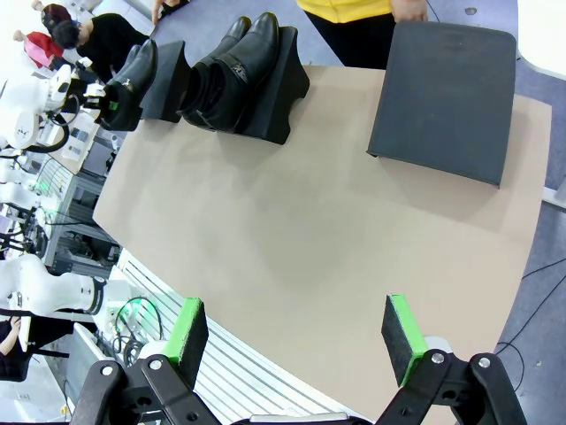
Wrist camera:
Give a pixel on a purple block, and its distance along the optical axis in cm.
no purple block visible
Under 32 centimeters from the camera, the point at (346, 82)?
no
